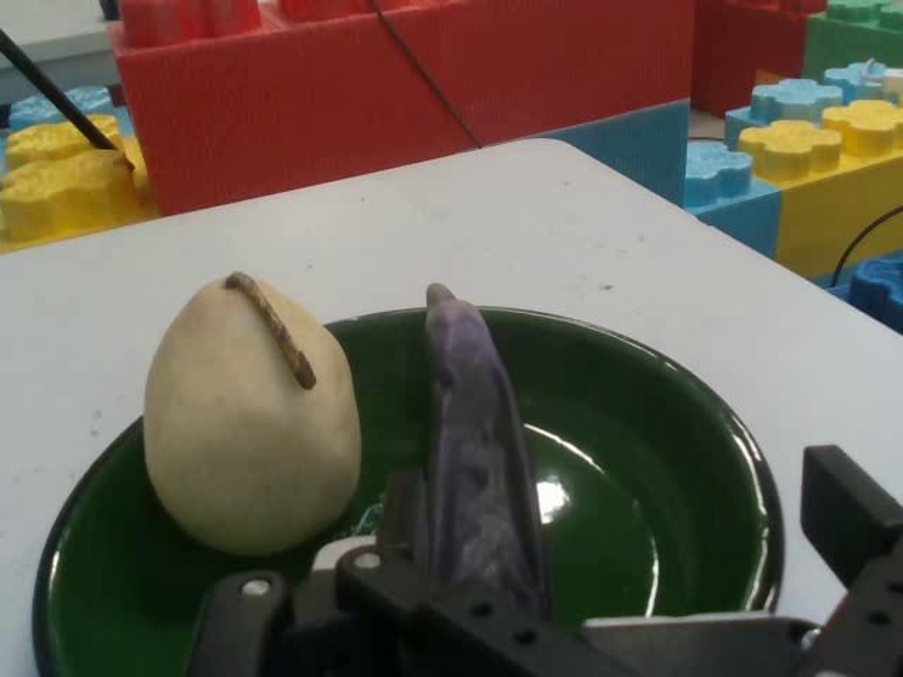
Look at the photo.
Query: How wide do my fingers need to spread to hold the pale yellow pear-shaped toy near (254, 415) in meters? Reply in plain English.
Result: 0.065 m, roughly.
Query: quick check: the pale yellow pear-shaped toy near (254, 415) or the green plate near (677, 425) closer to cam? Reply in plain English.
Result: The pale yellow pear-shaped toy sits closer.
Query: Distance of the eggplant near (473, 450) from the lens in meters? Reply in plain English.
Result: Looks like 0.269 m.
